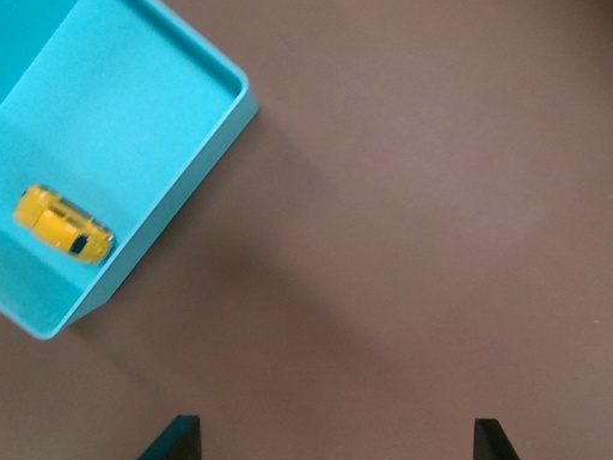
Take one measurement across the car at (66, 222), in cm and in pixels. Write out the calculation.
Physical size ≈ 5.0 cm
Opposite edges: (50, 247), (76, 208)
Apparent size = √((76 − 50)² + (247 − 208)²) = 47 px
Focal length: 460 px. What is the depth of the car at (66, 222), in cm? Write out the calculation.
Distance = focal length × physical size ÷ apparent size = 460 × 5.0 ÷ 47 = 48.9 cm
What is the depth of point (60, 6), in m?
0.485
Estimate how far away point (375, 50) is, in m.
0.502
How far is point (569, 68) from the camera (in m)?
0.507
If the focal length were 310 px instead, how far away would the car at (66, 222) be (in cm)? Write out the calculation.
Distance = focal length × physical size ÷ apparent size = 310 × 5.0 ÷ 47 = 33.0 cm
